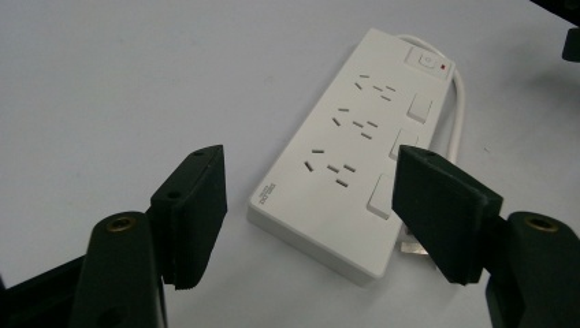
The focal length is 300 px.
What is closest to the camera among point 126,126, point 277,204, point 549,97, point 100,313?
point 100,313

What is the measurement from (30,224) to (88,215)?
0.031 metres

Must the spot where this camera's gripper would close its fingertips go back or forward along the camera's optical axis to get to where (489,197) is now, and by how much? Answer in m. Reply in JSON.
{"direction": "back", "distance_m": 0.040}

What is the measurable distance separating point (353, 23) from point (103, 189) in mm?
282

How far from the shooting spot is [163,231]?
73 millimetres

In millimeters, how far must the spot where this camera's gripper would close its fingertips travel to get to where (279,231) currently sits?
79

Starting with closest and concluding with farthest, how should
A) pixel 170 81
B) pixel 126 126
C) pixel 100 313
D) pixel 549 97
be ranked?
pixel 100 313
pixel 126 126
pixel 170 81
pixel 549 97

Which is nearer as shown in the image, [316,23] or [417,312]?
[417,312]

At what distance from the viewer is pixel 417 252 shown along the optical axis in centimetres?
18.8

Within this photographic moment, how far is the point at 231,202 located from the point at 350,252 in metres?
0.083

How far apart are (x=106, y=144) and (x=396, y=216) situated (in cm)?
20.2

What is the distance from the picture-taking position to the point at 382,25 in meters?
0.323

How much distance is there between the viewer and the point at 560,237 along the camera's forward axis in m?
0.064

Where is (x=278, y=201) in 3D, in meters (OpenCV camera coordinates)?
(-0.007, 0.022, 0.176)

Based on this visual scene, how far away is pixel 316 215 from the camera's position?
0.571ft

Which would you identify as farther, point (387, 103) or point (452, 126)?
point (452, 126)

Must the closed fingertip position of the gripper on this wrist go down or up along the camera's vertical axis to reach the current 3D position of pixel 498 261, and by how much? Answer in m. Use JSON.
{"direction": "down", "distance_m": 0.021}

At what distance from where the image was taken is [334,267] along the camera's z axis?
6.98 inches

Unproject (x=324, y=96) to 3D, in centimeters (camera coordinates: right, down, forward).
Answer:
(2.6, -5.1, 22.2)

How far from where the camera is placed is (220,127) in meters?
0.229

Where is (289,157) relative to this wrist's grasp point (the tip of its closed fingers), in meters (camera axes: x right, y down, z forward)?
(-0.010, -0.006, 0.080)

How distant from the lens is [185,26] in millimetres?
282

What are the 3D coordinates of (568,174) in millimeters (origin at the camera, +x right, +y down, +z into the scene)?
(233, 8, 247)

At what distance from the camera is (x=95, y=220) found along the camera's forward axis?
182 millimetres

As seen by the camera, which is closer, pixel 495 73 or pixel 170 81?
pixel 170 81

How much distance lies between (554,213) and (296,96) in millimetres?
221

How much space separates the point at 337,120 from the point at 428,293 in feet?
0.413
